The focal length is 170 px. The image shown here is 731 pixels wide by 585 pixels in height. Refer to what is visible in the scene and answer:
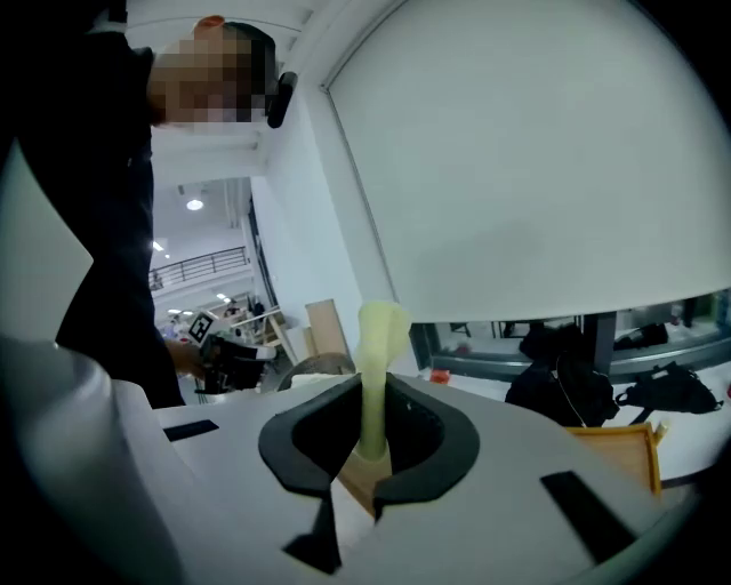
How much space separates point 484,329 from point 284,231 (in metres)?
2.08

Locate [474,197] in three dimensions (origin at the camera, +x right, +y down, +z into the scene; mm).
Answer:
(353, -323, 510)

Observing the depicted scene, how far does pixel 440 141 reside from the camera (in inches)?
20.51

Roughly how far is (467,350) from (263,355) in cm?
115.0

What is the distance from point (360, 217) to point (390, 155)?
0.34 metres

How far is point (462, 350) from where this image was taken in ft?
3.36

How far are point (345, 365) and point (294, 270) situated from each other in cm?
101.9

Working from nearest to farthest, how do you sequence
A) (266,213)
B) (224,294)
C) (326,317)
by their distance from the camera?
(326,317) < (266,213) < (224,294)

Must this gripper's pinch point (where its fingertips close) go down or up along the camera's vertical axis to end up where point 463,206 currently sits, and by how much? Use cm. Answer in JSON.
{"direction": "up", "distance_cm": 35.7}

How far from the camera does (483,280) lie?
0.57 meters

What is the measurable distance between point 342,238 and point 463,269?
0.55 meters

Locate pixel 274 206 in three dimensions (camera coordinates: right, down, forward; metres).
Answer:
(-1.041, -0.882, 1.573)

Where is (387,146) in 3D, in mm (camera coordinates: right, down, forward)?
(69, -693, 695)

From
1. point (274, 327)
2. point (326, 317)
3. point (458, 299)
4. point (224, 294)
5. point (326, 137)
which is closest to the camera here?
point (458, 299)

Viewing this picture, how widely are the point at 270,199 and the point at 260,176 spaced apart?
408 millimetres

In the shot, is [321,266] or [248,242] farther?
[248,242]

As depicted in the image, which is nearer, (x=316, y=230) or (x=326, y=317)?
(x=316, y=230)

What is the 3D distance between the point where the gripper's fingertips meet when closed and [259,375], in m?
0.29

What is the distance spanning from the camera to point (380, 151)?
2.395 ft

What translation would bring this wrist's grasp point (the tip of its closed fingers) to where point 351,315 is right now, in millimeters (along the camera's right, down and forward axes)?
(-116, 93, 841)

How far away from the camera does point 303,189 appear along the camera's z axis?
3.251ft

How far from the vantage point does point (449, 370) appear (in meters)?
0.88

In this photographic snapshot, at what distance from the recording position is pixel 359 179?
0.89 metres

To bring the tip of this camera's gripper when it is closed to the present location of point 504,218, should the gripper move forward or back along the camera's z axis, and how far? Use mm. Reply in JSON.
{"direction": "forward", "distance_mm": 353}

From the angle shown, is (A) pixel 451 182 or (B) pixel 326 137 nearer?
(A) pixel 451 182

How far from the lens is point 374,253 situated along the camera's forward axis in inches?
35.05

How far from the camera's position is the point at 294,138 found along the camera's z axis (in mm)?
944
